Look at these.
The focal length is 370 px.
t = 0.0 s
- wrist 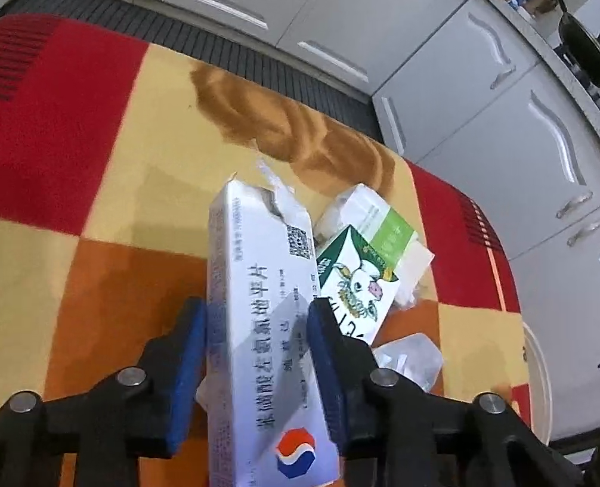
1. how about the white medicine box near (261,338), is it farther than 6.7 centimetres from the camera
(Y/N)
Y
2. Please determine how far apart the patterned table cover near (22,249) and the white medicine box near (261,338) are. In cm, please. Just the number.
11.8
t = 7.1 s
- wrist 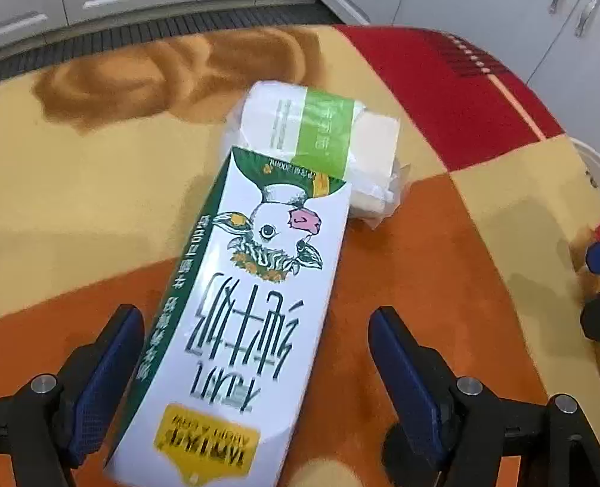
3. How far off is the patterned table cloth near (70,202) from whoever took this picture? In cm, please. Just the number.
14.7
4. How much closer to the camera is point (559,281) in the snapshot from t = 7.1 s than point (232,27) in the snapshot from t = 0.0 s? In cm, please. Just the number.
95.3
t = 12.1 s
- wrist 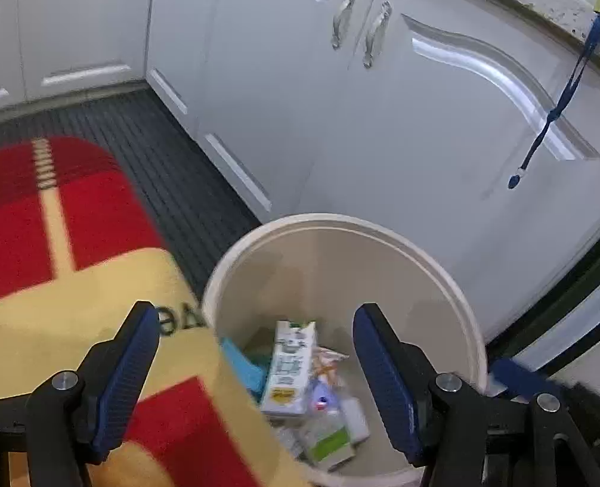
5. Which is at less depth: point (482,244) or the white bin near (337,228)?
white bin near (337,228)
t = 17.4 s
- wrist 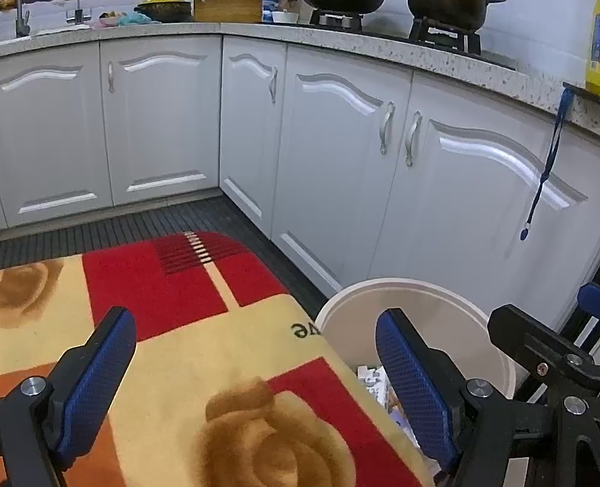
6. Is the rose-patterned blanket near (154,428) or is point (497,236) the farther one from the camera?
point (497,236)
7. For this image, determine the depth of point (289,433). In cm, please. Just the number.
24.1
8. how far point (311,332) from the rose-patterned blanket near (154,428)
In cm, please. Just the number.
16.4
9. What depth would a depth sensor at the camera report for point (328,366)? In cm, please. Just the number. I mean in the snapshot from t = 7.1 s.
13.9
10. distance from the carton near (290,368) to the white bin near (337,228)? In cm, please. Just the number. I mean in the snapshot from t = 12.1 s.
16.4
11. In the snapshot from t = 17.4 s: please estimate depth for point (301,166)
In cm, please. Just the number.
101.7
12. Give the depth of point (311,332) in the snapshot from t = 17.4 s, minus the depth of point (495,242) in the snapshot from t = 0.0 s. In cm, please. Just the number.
-8.6
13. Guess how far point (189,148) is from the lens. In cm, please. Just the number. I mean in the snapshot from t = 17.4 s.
140.3
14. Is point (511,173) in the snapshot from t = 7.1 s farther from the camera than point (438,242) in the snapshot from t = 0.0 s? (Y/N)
N
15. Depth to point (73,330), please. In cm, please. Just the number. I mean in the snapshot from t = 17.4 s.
28.1
